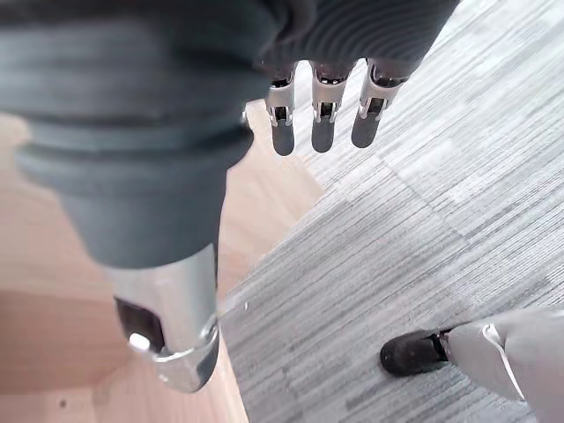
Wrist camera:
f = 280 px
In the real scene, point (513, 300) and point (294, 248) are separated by 47 centimeters, point to point.
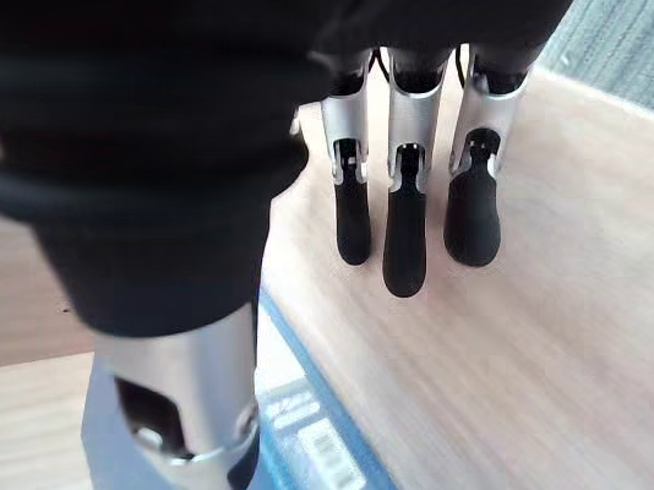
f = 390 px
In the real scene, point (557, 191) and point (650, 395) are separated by 5 centimeters, point to point.
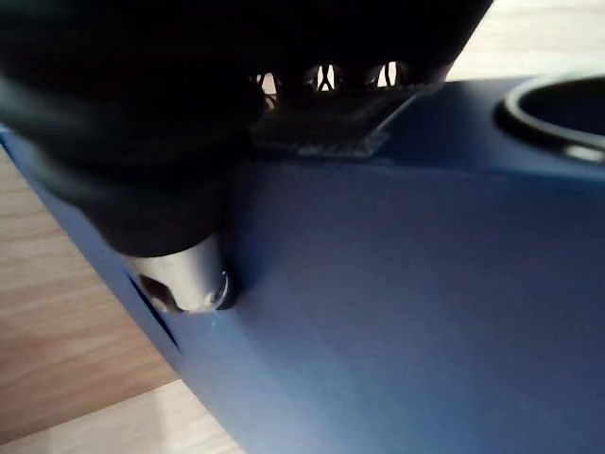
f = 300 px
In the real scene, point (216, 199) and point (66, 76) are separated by 3 centimeters, point to point.
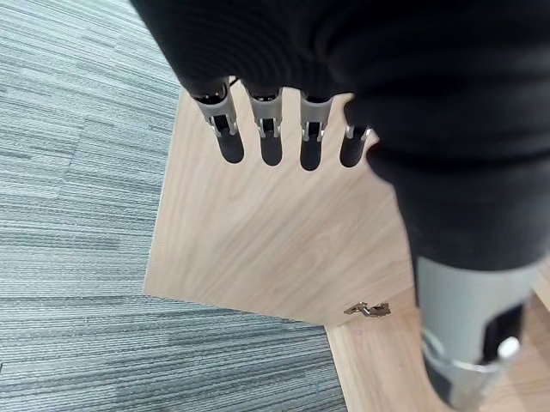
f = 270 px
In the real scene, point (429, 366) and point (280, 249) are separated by 29 centimeters, point to point.
